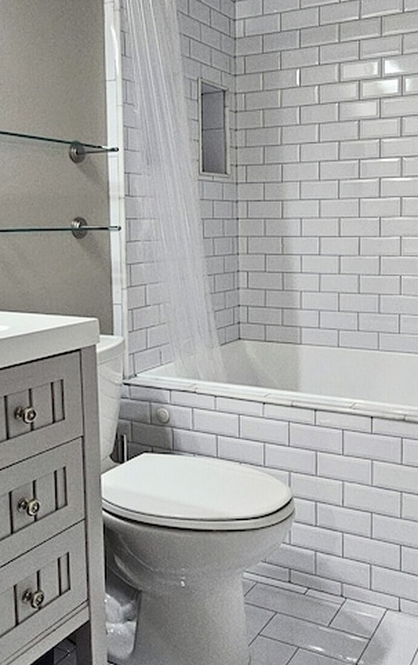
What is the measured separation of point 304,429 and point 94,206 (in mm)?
1017

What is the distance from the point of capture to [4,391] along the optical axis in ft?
4.01

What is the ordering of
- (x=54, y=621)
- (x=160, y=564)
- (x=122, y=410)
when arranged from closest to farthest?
(x=54, y=621), (x=160, y=564), (x=122, y=410)

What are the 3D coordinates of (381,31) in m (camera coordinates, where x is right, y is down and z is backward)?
(0.73, -1.28, -2.81)

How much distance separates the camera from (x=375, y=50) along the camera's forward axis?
2.83 meters

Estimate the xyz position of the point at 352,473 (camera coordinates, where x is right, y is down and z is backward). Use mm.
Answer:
(432, 417, -2111)

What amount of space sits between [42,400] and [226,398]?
3.50ft

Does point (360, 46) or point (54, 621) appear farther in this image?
point (360, 46)

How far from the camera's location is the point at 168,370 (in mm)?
2590

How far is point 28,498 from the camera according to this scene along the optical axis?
1299 mm

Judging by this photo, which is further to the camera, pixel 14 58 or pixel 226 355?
pixel 226 355

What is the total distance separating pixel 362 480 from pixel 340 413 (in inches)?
8.1

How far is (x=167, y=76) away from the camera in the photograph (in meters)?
2.37

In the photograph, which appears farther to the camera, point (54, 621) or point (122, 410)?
point (122, 410)

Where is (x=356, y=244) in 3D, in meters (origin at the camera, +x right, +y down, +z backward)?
(0.65, -0.39, -3.01)

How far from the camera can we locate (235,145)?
3239 mm

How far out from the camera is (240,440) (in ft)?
7.53

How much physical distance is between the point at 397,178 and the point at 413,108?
297mm

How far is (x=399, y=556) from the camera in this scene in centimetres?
207

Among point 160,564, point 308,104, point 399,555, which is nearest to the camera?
point 160,564

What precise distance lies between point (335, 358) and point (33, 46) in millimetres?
1837

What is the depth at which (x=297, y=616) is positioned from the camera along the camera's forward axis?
2.09 meters

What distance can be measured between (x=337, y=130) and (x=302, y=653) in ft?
6.78
